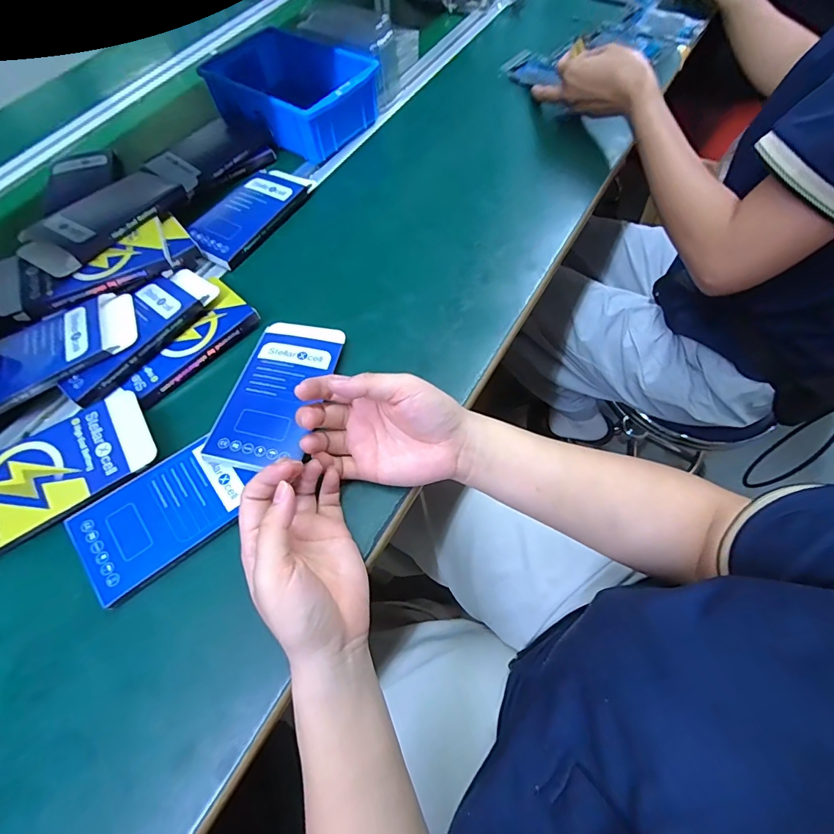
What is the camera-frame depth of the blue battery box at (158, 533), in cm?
33.7
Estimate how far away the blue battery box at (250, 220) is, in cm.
49.2
